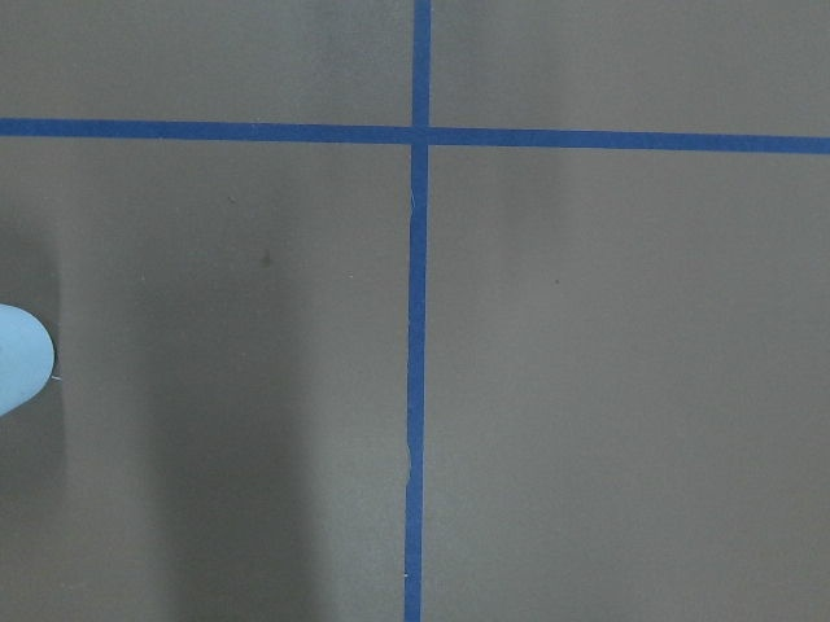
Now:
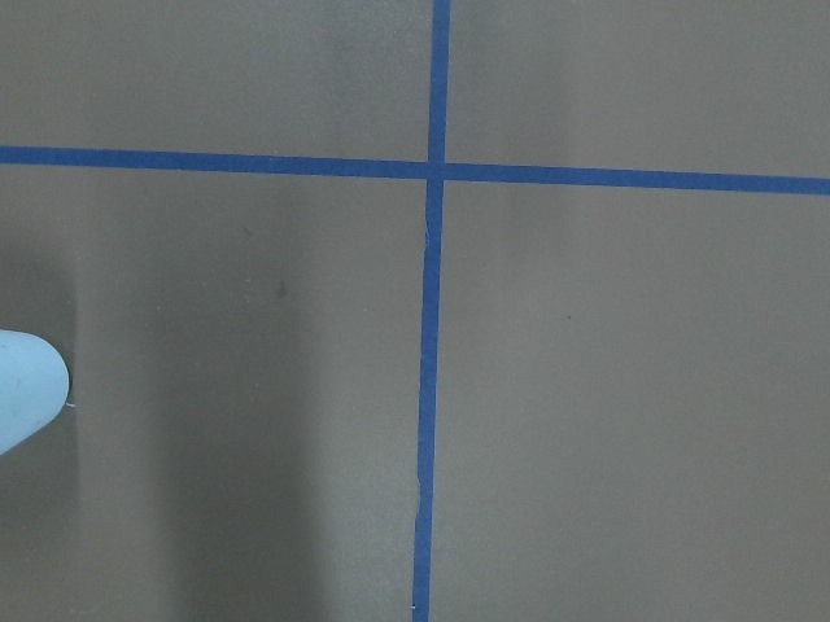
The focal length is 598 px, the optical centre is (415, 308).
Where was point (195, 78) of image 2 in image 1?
[175, 45]
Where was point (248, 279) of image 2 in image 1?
[232, 248]
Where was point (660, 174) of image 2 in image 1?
[648, 135]
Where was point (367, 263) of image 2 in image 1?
[353, 230]
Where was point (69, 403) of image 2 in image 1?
[54, 376]
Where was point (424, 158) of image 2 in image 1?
[408, 123]
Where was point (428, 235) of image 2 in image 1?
[414, 201]
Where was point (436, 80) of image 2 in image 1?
[419, 44]
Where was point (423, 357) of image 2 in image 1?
[411, 324]
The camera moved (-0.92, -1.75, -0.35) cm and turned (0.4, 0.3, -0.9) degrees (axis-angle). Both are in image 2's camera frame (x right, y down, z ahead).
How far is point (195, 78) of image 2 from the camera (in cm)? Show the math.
Match in image 1: (175, 45)
Lens distortion: small
Without the rotation = (175, 45) rotated by (-0.4, -0.3, 0.9) degrees = (176, 46)
Disparity in y = 46 - 78 = -32 px
Pixels from centre = 46 - 308 = -262 px
Depth = (focal length × move down - pixels from centre × move ahead) / disparity = (598 × (-1.75) - (-262) × (-0.35)) / (-32) = (-1046.5 - 91.7) / (-32) = -1138.2 / (-32) = 35.6 cm
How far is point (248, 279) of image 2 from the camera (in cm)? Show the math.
Match in image 1: (232, 248)
Lens distortion: small
Without the rotation = (232, 248) rotated by (-0.4, -0.3, 0.9) degrees = (230, 249)
Disparity in y = 249 - 279 = -30 px
Pixels from centre = 249 - 308 = -59 px
Depth = (focal length × move down - pixels from centre × move ahead) / disparity = (598 × (-1.75) - (-59) × (-0.35)) / (-30) = (-1046.5 - 20.65) / (-30) = -1067.15 / (-30) = 35.6 cm
